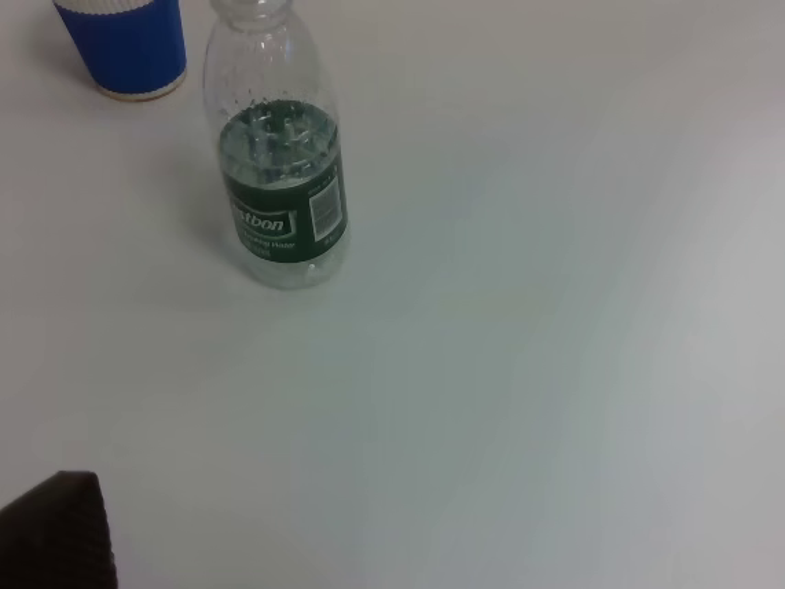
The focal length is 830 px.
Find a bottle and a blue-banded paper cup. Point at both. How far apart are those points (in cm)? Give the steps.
Bottle: at (270, 109), depth ≈ 36.1 cm
Blue-banded paper cup: at (129, 40), depth ≈ 49.6 cm
Gap in the image plane ≈ 13.4 cm
Depth gap = 49.6 − 36.1 = 13.5 cm
Total distance = √(gap in the image plane² + depth gap²) = √(13.4² + 13.5²) = 19.0 cm
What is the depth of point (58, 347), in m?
0.423
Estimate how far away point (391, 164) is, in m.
0.511
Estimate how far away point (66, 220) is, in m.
0.476
